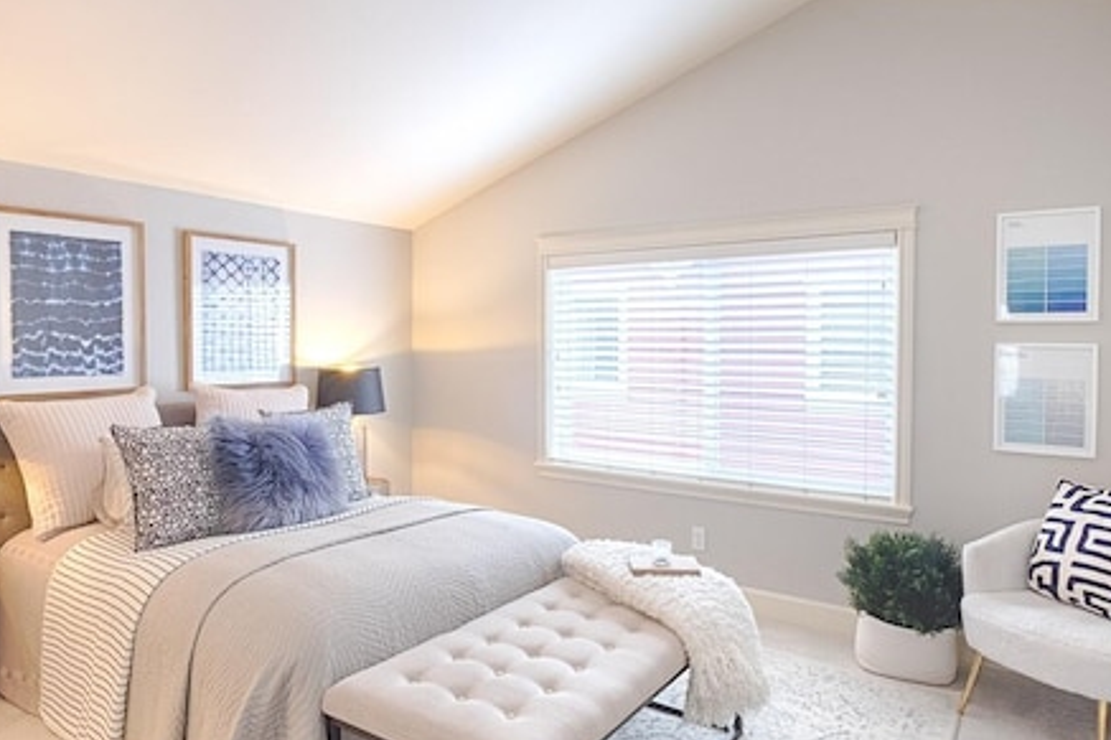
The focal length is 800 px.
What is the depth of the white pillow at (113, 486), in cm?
292.4
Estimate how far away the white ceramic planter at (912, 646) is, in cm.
312.9
